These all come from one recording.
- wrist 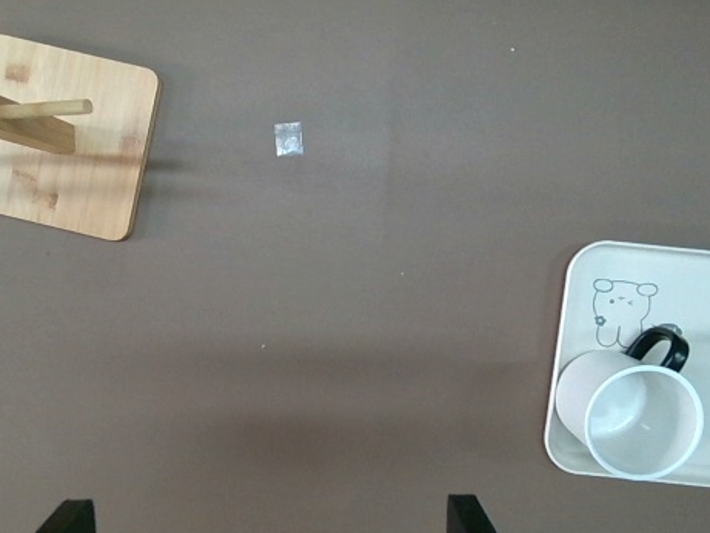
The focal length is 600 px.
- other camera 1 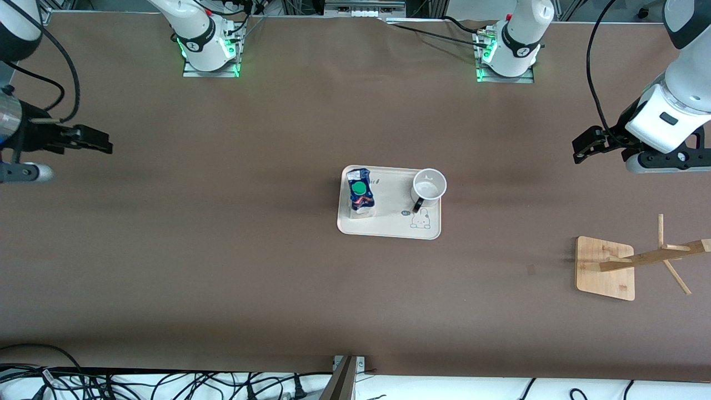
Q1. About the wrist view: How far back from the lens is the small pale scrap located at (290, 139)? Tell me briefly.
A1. Roughly 54.6 centimetres.

